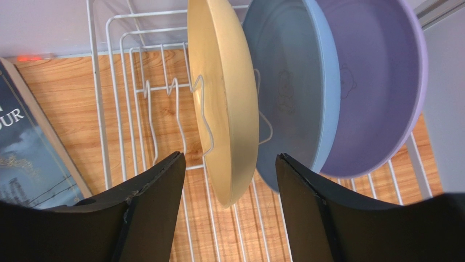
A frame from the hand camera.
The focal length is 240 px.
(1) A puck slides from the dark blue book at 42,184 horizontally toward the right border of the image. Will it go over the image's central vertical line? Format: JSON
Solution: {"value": "yes"}
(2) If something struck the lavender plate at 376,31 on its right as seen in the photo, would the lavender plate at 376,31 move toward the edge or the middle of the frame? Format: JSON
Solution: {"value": "the middle"}
